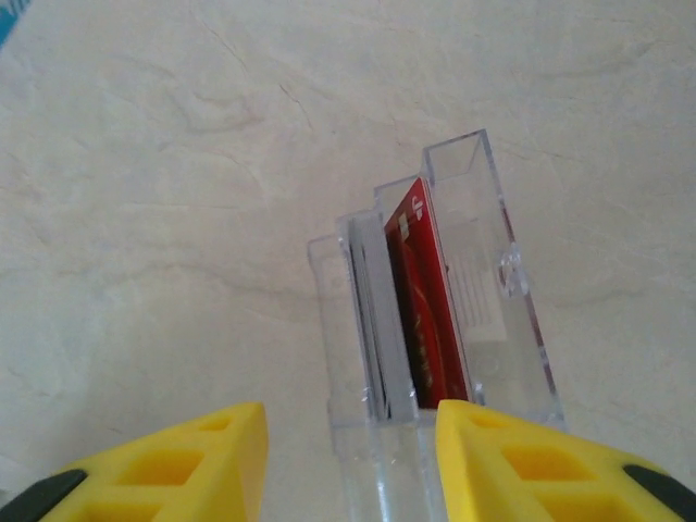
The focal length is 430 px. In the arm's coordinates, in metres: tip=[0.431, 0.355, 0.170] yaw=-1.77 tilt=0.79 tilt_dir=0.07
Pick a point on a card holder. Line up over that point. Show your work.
Card holder: at (508, 334)
Going straight down, the gripper lands at: (404, 409)
Gap right in the image: about 0.048 m
Gap up in the image: about 0.035 m
Image right, in the arm's axes = (cos(yaw), sin(yaw)) = (cos(-1.77), sin(-1.77)) = (-0.198, -0.980)
Image up, in the arm's axes = (-sin(yaw), cos(yaw)) = (0.980, -0.198)
Move = gap right * image right + gap up * image up = 0.048 * (-0.198, -0.980) + 0.035 * (0.980, -0.198) = (0.025, -0.054) m
New position = tip + move = (0.431, 0.355) + (0.025, -0.054) = (0.456, 0.301) m
Distance to move = sqrt(0.025^2 + (-0.054)^2) = 0.060 m
Lined up before the move (within 0.02 m)? 0.060 >= 0.02, so no
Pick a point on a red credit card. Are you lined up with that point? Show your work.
Red credit card: at (411, 234)
Going straight down, the gripper lands at: (404, 409)
Gap right in the image: about 0.009 m
Gap up in the image: about 0.067 m
Image right, in the arm's axes = (cos(yaw), sin(yaw)) = (cos(-1.77), sin(-1.77)) = (-0.198, -0.980)
Image up, in the arm's axes = (-sin(yaw), cos(yaw)) = (0.980, -0.198)
Move = gap right * image right + gap up * image up = 0.009 * (-0.198, -0.980) + 0.067 * (0.980, -0.198) = (0.064, -0.022) m
New position = tip + move = (0.431, 0.355) + (0.064, -0.022) = (0.495, 0.333) m
Distance to move = sqrt(0.064^2 + (-0.022)^2) = 0.068 m
Lined up (within 0.02 m)? 0.068 >= 0.02, so no
